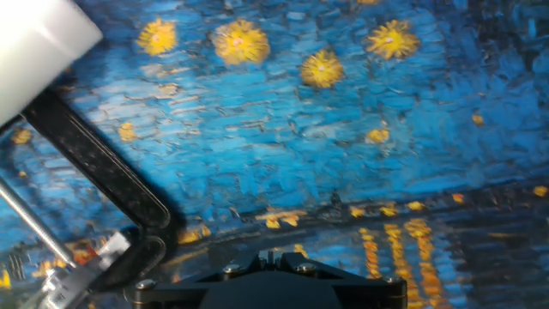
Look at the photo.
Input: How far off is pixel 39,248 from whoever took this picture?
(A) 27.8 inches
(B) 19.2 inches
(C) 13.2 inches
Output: (B) 19.2 inches
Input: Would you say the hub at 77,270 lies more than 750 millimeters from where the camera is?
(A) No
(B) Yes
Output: (A) No
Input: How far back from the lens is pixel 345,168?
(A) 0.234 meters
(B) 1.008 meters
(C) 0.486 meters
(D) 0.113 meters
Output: (C) 0.486 meters
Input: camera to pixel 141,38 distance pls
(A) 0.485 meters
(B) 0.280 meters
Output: (A) 0.485 meters
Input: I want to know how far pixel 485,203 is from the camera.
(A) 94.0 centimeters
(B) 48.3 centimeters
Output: (B) 48.3 centimeters
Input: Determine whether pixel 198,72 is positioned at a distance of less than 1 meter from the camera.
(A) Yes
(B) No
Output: (A) Yes
